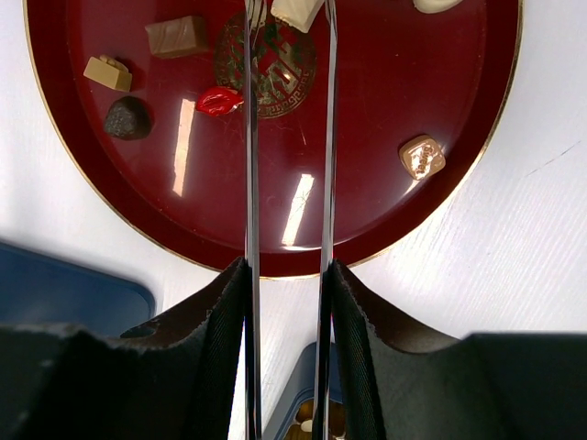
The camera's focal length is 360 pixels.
Q: Depth ordering question: the surface at (212,366) in front of the light brown bar @ (177,36) relative to the camera?
(A) Yes
(B) No
A: (A) Yes
Q: Depth ordering question: the surface at (215,364) in front of the surface at (293,408) relative to the camera?
(A) Yes
(B) No
A: (A) Yes
Q: Depth ordering question: the surface at (213,304) in front of the surface at (463,180) relative to the camera?
(A) No
(B) Yes
A: (B) Yes
